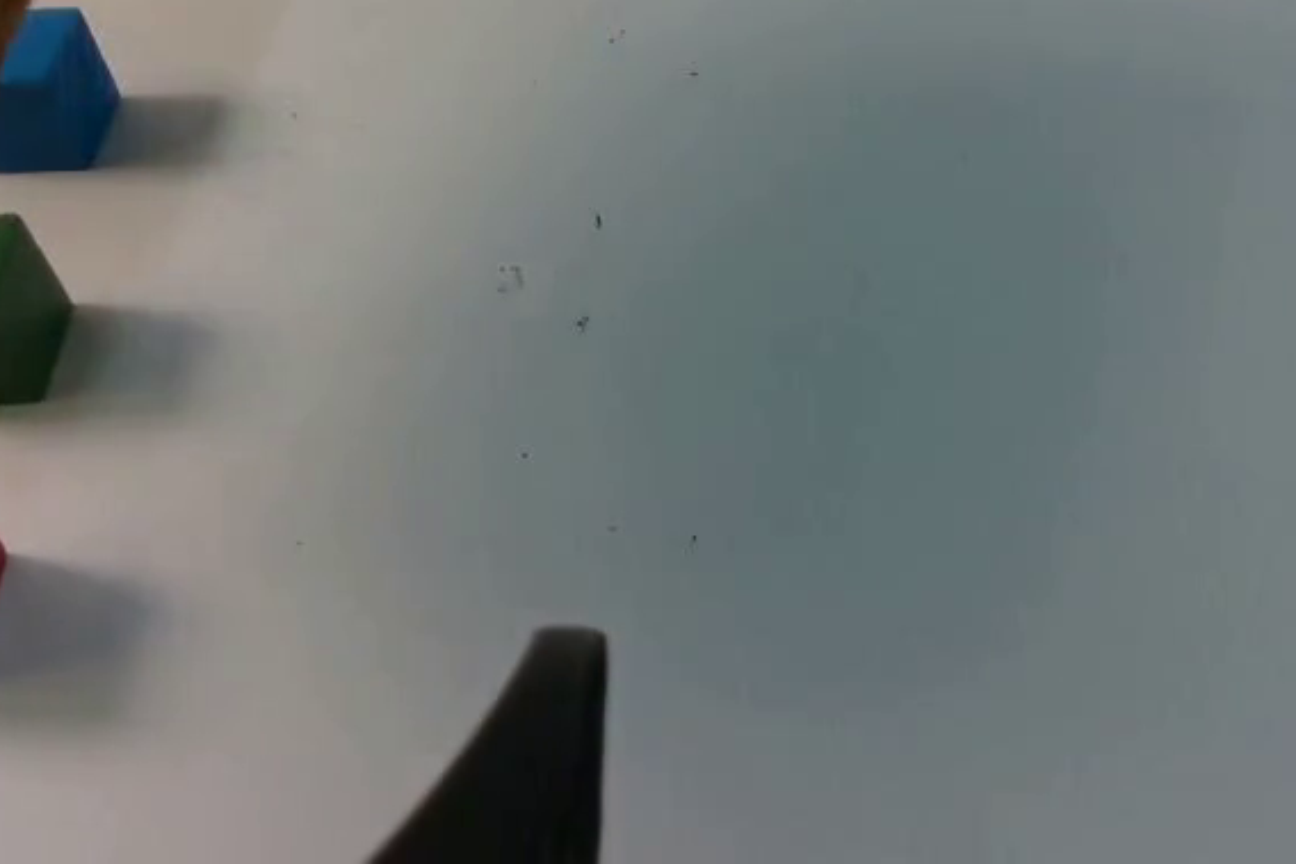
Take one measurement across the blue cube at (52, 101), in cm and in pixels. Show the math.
Physical span: about 6.8 cm
Endpoints: (14, 172), (91, 33)
Span in pixels = sqrt((91 - 14)^2 + (172 - 33)^2) = 159 px
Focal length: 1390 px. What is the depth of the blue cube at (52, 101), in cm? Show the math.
Distance from the camera = focal length * physical span / span in pixels = 1390 * 6.8 / 159 = 59.4 cm
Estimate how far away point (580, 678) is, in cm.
10.4
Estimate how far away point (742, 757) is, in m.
0.410
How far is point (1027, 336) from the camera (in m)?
0.510
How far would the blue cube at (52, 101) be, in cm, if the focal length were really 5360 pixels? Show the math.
Distance from the camera = focal length * physical span / span in pixels = 5360 * 6.8 / 159 = 229.2 cm
